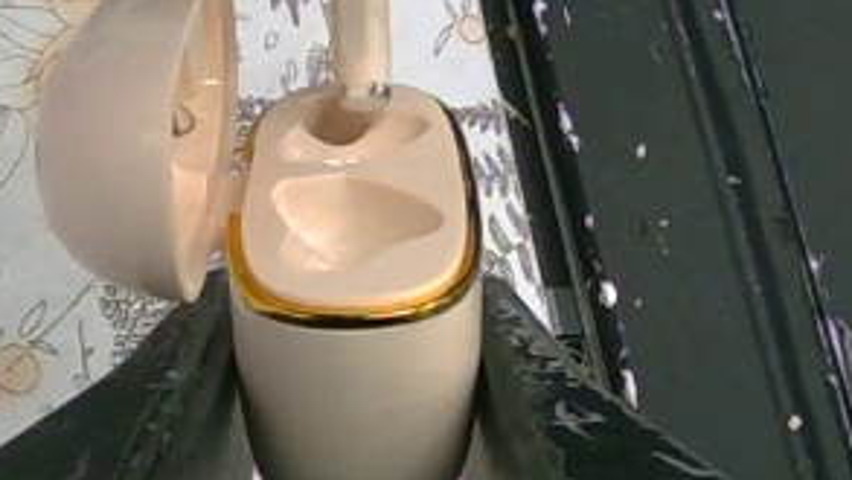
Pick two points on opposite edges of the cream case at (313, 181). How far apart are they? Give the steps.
True span ≈ 4.1 cm
Opposite edges: (38, 177), (474, 184)
Span in pixels = sqrt((474 - 38)^2 + (184 - 177)^2) = 436 px
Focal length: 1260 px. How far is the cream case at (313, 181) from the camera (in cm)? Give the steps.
Depth = focal length * true span / span in pixels = 1260 * 4.1 / 436 = 11.8 cm
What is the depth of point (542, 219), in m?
0.347
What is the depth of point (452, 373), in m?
0.108
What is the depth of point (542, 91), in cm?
35.9
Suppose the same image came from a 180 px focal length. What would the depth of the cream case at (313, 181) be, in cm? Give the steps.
Depth = focal length * true span / span in pixels = 180 * 4.1 / 436 = 1.7 cm
